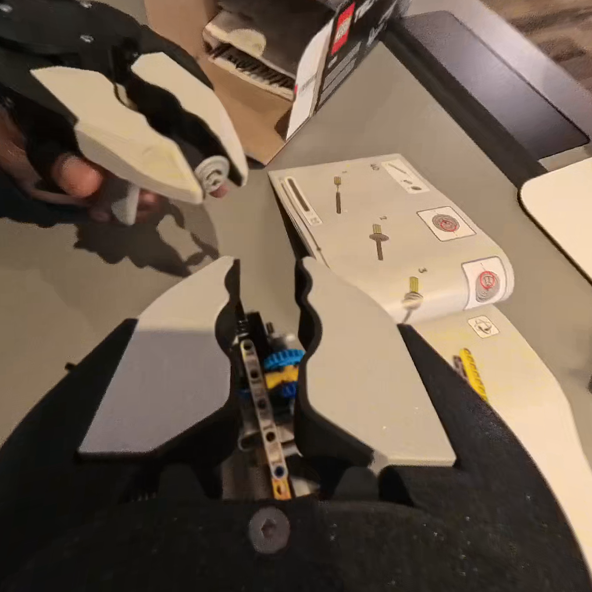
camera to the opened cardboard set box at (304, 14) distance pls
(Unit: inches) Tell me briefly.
Looks like 13.2 inches.

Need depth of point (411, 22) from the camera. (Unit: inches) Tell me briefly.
Close to 17.6 inches.

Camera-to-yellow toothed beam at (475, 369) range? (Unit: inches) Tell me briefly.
Maybe 9.4 inches.

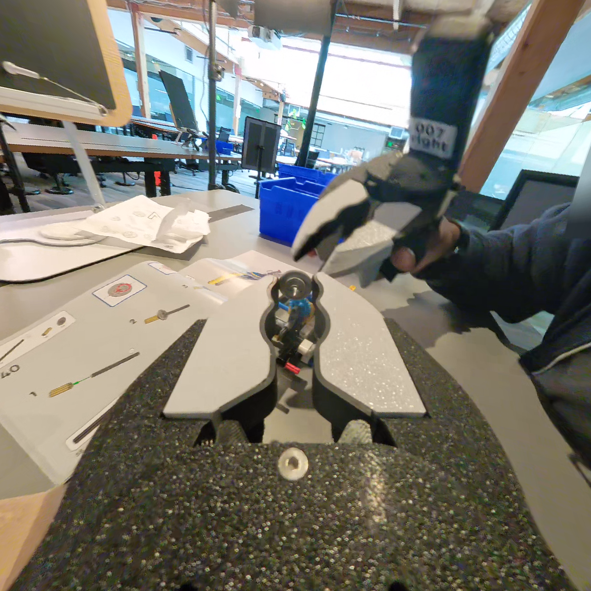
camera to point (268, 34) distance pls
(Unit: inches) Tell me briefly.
Looks like 187.1 inches.

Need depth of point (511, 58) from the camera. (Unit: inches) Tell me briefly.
Close to 49.3 inches.

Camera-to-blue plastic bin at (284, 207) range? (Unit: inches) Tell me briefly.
Maybe 18.8 inches.

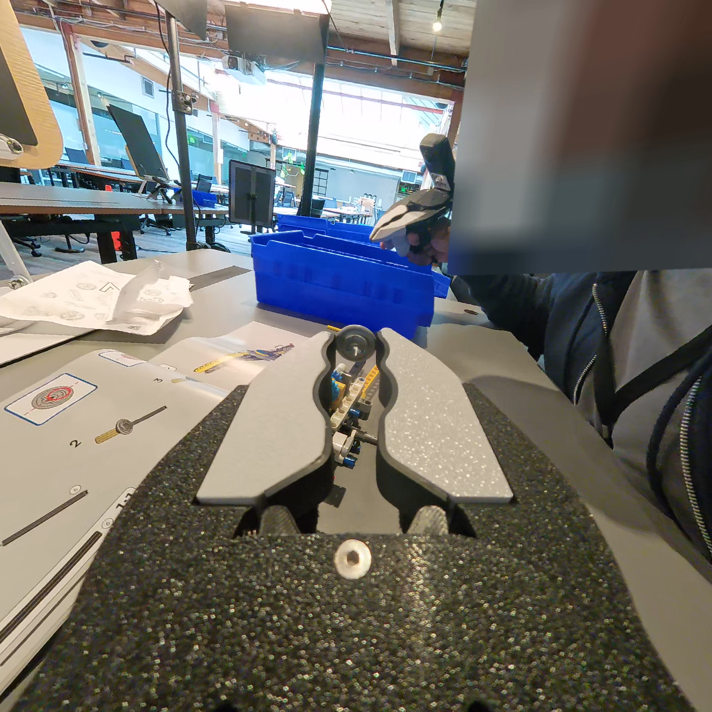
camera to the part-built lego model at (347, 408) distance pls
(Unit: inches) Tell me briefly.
Looks like 8.6 inches.

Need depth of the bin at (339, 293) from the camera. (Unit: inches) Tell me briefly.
Close to 17.7 inches.

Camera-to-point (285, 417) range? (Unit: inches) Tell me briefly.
Maybe 3.2 inches.

